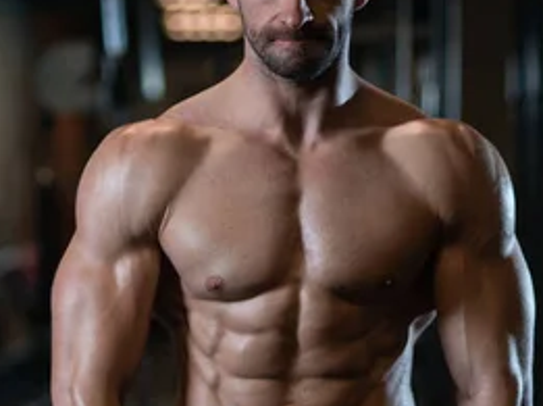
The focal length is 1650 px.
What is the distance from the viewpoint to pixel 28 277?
689 cm

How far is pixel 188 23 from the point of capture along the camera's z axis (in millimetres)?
7687

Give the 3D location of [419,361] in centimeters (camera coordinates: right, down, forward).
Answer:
(32, 34, 356)

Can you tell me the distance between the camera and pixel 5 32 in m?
8.59

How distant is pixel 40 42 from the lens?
28.3ft

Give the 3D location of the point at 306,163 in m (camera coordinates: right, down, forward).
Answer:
(0.03, -0.04, 1.53)

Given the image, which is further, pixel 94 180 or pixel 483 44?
pixel 483 44

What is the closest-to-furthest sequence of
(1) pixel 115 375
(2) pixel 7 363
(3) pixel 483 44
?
(1) pixel 115 375 → (3) pixel 483 44 → (2) pixel 7 363

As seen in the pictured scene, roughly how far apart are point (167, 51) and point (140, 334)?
549cm

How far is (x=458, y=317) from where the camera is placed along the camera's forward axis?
5.07 ft

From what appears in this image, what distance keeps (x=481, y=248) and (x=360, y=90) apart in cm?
20

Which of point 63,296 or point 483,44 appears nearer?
point 63,296

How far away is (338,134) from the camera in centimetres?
155

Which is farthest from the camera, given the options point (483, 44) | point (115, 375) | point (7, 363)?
point (7, 363)

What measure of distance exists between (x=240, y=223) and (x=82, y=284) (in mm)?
157

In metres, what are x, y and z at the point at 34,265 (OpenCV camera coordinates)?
(-1.00, 0.26, 6.97)

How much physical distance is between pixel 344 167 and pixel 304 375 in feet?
0.65

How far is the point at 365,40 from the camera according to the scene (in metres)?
4.73

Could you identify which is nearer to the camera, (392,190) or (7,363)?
(392,190)

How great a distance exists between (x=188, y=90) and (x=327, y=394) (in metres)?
4.12

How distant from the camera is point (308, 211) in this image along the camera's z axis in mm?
1516

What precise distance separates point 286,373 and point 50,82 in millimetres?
3047

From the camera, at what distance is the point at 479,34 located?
4584 mm
